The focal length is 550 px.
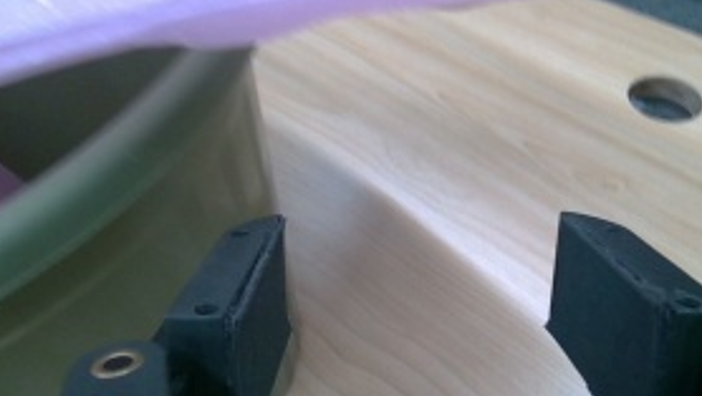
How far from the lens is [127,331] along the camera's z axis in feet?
0.563

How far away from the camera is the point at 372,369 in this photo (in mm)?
271

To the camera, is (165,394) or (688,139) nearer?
(165,394)

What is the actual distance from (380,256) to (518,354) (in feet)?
0.306

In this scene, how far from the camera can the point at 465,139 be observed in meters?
0.368

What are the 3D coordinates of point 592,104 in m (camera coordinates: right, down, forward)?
(0.170, -0.066, 0.379)

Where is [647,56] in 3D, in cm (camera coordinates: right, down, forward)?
(22.5, -10.7, 40.7)

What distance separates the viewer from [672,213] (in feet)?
1.026

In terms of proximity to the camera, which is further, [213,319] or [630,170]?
[630,170]

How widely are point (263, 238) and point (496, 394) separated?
7.96 inches

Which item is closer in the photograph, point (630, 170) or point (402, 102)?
point (630, 170)

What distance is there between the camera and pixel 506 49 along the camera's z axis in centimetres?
42.8

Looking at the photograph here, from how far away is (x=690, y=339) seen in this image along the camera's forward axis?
6.7 centimetres

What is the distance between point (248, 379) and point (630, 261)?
59mm

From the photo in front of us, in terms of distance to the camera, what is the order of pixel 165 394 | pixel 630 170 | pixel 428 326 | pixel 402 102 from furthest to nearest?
pixel 402 102
pixel 630 170
pixel 428 326
pixel 165 394

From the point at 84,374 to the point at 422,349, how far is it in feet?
0.750

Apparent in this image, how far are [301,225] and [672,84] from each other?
0.930ft

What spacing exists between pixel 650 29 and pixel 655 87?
0.235ft

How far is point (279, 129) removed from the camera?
0.393 metres

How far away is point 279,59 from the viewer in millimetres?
448

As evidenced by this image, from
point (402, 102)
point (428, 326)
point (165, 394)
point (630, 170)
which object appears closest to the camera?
point (165, 394)

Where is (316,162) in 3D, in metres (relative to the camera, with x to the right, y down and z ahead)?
(-0.022, -0.023, 0.368)

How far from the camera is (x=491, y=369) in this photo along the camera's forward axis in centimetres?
26.4
